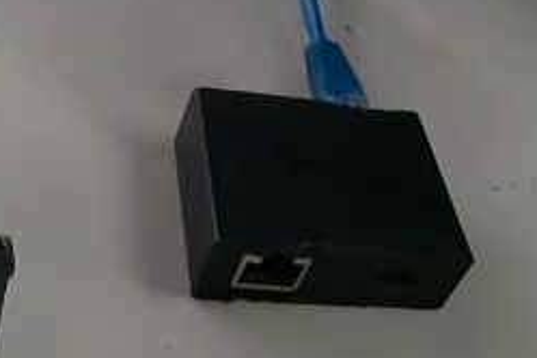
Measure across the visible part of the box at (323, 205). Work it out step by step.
Physical size ≈ 4.4 cm
Edge pixels: (319, 303), (328, 102)
Size in the image = √((328 − 319)² + (303 − 102)²) = 201 px
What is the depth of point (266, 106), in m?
0.181
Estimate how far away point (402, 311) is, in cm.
17.8
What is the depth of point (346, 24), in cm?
23.6
